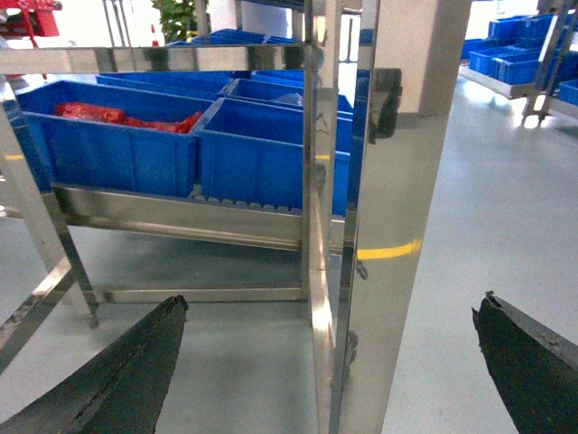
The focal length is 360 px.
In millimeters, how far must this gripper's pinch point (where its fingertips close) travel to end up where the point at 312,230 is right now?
669

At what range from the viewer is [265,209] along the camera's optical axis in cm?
89.6

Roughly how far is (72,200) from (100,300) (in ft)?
0.920

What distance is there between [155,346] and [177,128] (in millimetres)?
1026

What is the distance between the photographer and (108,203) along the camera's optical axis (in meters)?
0.861

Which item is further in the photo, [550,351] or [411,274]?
[411,274]

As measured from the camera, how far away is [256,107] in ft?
3.675

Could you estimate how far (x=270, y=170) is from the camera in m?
0.891

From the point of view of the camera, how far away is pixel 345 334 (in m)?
0.237

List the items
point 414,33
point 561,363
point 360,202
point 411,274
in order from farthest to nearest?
point 411,274, point 360,202, point 414,33, point 561,363

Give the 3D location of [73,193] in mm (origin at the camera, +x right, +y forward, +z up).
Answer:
(-521, 844, 76)

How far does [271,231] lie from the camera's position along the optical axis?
91.7cm

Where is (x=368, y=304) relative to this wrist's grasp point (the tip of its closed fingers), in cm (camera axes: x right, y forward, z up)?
(3.5, 11.7, -2.5)

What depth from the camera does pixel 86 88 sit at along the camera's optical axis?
3.490ft

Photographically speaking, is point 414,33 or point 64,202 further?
point 64,202

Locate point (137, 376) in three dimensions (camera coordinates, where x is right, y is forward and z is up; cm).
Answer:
(-3.5, 7.9, -3.3)

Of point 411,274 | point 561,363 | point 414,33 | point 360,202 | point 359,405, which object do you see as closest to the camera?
point 561,363

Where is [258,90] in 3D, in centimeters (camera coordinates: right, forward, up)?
(-14.8, 143.9, 53.6)

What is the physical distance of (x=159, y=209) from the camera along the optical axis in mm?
871

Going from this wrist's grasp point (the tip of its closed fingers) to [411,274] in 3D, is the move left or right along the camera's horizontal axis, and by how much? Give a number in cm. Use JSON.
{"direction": "right", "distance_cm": 5.7}

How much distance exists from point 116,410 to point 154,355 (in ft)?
0.048

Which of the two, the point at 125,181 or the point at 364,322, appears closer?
the point at 364,322

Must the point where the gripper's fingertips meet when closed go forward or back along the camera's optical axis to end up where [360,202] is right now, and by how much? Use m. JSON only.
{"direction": "forward", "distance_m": 0.081}

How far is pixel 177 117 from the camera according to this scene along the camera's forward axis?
111.5cm

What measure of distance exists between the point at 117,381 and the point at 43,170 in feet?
2.719

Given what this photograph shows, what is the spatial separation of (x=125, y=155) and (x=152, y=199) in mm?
121

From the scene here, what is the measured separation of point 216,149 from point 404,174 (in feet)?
2.410
